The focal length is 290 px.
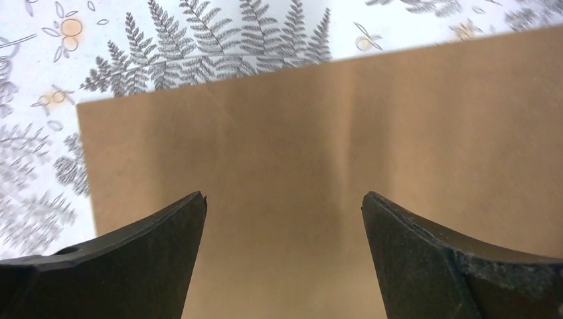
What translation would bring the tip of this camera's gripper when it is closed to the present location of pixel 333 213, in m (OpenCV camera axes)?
(0.031, 0.013, 0.025)

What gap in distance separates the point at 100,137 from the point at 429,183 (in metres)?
0.203

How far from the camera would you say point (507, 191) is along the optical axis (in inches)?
6.89

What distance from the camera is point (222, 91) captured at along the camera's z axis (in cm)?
17.5

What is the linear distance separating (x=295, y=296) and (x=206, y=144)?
0.106 m

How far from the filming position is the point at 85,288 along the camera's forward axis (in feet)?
0.201

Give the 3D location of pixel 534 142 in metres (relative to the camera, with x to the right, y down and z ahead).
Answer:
(0.155, -0.013, 0.176)

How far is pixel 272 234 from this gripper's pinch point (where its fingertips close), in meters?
0.036

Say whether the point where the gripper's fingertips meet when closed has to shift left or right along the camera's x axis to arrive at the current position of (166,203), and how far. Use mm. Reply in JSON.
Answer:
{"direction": "left", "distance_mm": 70}

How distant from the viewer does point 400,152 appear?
0.175 metres

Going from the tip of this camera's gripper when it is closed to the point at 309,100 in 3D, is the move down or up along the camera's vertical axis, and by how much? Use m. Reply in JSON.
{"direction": "up", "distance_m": 0.056}

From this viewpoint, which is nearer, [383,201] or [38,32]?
[383,201]

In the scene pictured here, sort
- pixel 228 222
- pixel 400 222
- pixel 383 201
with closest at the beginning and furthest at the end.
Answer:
1. pixel 400 222
2. pixel 383 201
3. pixel 228 222

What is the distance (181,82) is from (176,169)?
54 millimetres

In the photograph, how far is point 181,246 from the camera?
11.6cm

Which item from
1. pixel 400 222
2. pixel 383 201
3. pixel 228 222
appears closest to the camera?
pixel 400 222

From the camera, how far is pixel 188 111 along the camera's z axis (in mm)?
175

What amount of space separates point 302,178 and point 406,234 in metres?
0.086

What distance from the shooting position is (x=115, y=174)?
17.4cm

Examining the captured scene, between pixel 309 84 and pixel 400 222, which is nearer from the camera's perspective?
pixel 400 222

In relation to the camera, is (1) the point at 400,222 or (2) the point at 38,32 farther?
(2) the point at 38,32

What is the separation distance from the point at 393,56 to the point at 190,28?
0.414ft

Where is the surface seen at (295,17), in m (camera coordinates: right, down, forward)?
(0.007, -0.090, 0.176)

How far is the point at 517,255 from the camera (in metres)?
0.068

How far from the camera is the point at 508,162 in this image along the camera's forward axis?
0.575 feet

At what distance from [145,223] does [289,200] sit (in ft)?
0.298

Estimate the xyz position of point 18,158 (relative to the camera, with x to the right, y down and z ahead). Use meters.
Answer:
(-0.163, -0.003, 0.174)
